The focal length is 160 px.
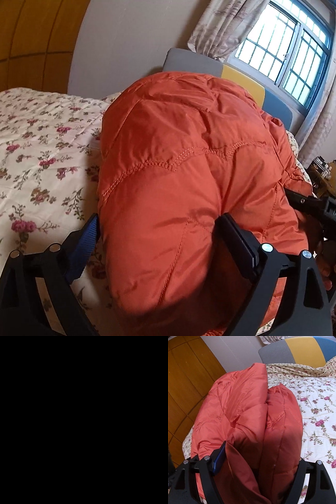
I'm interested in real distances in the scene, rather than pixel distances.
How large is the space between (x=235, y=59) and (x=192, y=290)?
1.577 m

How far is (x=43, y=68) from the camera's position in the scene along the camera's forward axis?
781 mm

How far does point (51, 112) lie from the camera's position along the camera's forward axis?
0.992 feet

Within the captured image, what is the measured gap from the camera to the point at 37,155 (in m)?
0.193

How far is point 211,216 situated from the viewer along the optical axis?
10.7cm

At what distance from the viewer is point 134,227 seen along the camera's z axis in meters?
0.091

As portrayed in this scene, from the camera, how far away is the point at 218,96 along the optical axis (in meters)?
0.153

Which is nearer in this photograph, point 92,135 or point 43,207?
point 43,207

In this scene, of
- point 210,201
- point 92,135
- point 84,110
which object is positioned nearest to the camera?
point 210,201

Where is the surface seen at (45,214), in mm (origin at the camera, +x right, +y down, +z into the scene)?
(-136, 51, 133)

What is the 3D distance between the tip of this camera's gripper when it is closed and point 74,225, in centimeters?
9.6

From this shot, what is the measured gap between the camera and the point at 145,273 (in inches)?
3.06

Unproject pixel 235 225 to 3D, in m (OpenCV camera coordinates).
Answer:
(0.043, 0.036, 0.091)

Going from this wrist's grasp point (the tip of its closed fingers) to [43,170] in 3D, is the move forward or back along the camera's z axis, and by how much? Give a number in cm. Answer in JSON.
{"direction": "forward", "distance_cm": 4.8}

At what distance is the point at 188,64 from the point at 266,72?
1.004 meters

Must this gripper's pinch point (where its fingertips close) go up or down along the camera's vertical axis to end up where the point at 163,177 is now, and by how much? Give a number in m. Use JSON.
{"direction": "up", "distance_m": 0.033}

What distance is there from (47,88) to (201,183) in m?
1.509

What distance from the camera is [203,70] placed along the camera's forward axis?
2.958ft

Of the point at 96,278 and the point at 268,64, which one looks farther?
the point at 268,64

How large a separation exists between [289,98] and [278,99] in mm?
429

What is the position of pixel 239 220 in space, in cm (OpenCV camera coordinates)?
(5.4, 3.9, 10.7)

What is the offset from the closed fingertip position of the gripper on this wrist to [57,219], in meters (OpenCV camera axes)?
(-0.113, 0.016, 0.008)

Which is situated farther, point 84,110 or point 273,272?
point 84,110

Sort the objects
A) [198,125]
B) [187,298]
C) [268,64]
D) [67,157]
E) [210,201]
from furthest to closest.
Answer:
[268,64] > [67,157] > [198,125] > [210,201] > [187,298]

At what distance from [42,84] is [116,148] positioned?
1.384 metres

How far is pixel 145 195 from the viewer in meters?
0.100

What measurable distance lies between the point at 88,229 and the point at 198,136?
105 millimetres
